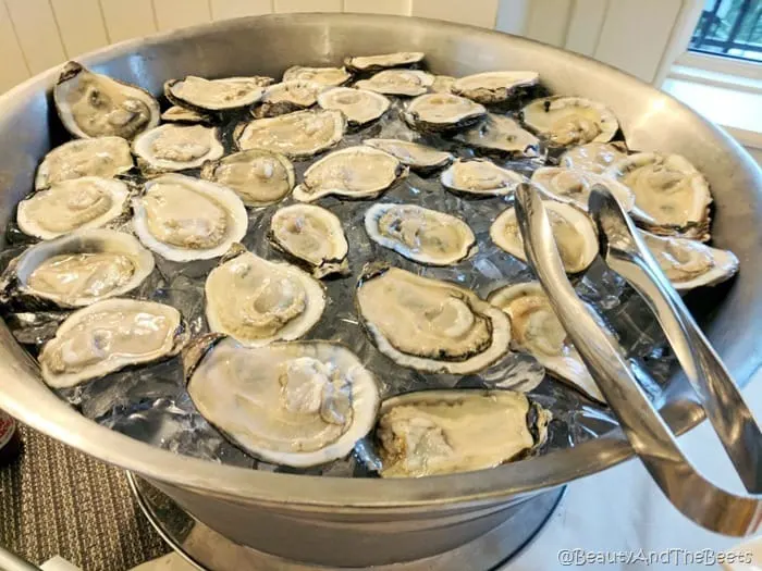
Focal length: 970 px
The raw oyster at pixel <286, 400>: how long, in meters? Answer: About 0.085 m.
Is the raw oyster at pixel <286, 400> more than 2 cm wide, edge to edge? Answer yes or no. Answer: Yes.
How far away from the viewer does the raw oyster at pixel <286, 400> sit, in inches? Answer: About 17.3 in.
